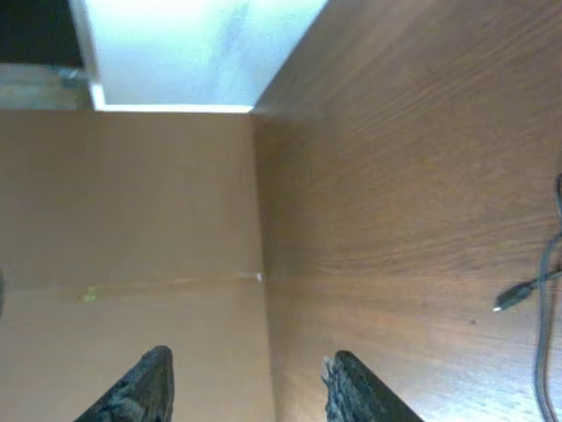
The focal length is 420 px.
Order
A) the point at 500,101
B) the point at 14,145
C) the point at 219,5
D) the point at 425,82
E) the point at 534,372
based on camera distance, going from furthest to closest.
the point at 14,145
the point at 219,5
the point at 425,82
the point at 500,101
the point at 534,372

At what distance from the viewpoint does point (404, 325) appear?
50.1cm

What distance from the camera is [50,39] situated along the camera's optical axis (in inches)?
32.35

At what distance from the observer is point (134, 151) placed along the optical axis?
956 millimetres

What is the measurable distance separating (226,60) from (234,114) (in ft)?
0.811

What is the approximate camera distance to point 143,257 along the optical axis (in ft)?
3.030

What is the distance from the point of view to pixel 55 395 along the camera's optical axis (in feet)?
2.714

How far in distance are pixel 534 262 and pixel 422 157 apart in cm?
16.4

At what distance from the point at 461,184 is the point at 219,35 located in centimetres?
50.6

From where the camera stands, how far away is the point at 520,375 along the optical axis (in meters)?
0.355

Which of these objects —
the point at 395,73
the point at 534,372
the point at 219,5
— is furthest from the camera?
the point at 219,5

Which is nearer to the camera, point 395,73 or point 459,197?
point 459,197

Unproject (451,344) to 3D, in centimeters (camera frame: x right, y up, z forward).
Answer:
(17.3, -13.6, 43.0)

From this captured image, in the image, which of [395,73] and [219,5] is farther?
[219,5]

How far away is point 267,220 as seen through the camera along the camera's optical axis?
3.209 feet

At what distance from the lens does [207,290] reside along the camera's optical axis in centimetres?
96.0

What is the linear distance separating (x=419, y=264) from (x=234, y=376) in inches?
25.08

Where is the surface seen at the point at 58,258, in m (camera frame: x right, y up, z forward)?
(-0.483, -0.104, 0.866)

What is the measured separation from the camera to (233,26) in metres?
0.700

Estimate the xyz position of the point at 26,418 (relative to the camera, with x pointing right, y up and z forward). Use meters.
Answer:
(-0.522, -0.425, 0.806)

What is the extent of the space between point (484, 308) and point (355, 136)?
0.292 meters

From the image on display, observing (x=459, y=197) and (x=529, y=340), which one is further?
(x=459, y=197)

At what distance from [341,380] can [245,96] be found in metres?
0.953
